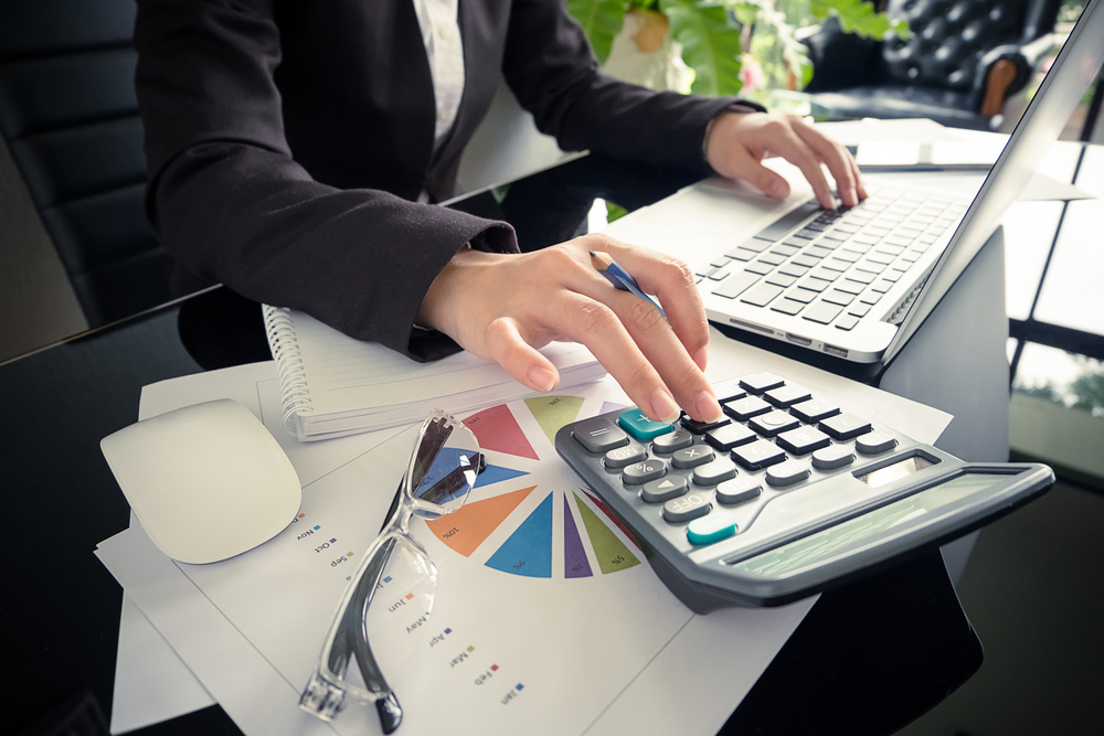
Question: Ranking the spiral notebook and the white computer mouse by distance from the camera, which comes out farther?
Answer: the spiral notebook

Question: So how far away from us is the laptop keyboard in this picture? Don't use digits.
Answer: four hundred fifty-eight millimetres

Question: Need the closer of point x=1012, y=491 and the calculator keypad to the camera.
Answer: point x=1012, y=491

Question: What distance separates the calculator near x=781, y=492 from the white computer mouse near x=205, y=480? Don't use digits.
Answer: two hundred thirteen millimetres

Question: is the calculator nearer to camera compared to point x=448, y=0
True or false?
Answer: true

